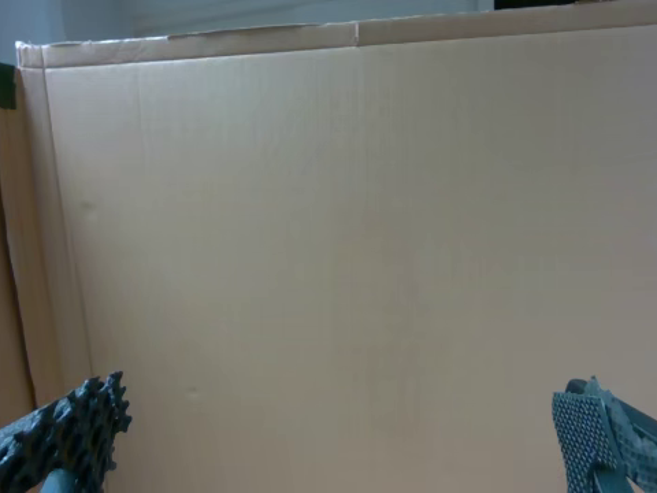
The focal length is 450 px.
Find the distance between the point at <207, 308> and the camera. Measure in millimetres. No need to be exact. About 710 mm.
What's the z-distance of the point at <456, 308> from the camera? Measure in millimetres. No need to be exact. About 648 mm.
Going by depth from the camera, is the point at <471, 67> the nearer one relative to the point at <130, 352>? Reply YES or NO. YES.
